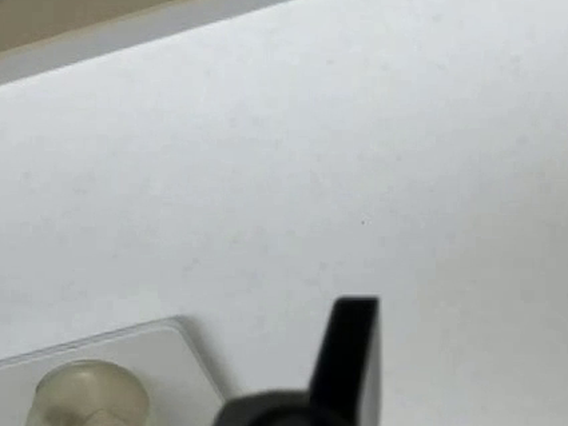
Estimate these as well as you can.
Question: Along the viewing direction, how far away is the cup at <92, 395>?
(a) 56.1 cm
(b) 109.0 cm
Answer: a

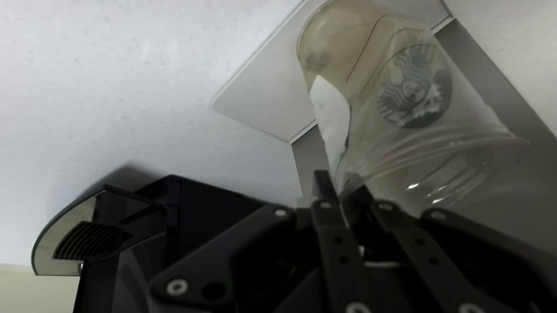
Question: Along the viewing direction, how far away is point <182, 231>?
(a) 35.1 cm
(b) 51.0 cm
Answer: a

